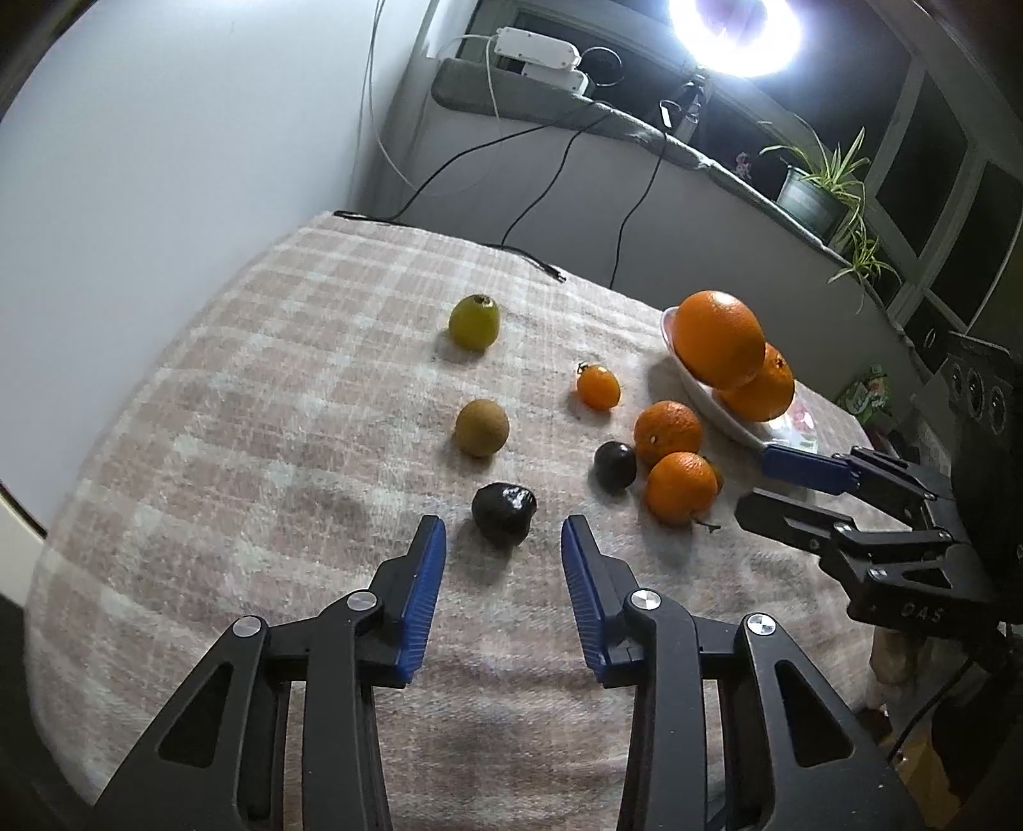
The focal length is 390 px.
**In a depth map coloured red for near and blue for far, would the green fruit at pixel <474, 324> be redder than the dark fruit at pixel <502, 509>?**
No

**Should the photographer's focus distance for the green fruit at pixel <474, 324> be set farther or nearer compared with that for the dark fruit at pixel <502, 509>?**
Farther

